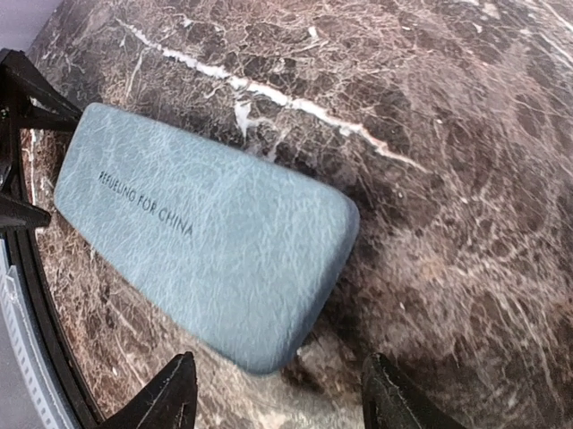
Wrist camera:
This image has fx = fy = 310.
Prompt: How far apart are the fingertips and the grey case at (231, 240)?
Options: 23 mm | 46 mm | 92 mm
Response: 46 mm

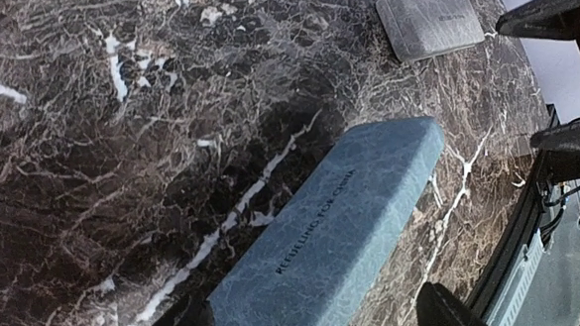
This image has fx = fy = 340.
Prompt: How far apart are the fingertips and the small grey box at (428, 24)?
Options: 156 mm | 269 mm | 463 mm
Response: 269 mm

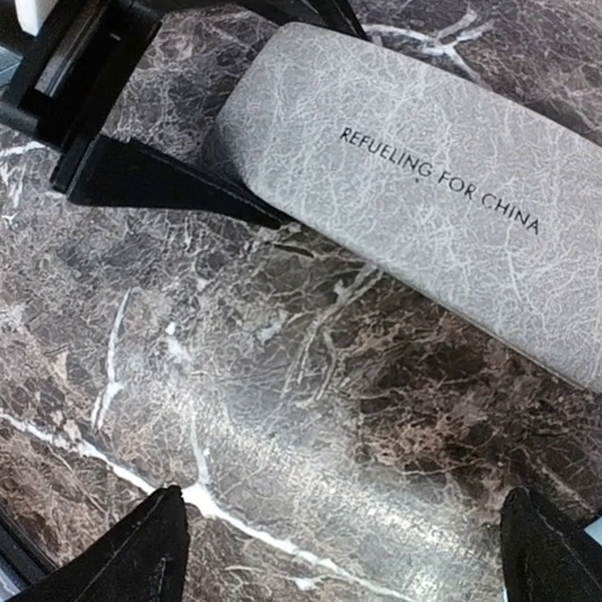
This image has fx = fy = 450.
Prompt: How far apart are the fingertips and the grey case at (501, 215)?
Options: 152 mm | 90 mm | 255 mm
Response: 90 mm

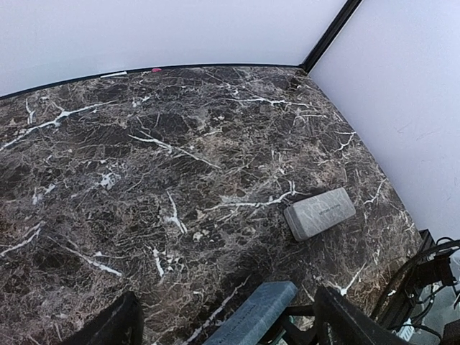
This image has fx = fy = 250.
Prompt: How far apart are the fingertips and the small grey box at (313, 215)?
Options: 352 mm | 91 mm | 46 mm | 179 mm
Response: 352 mm

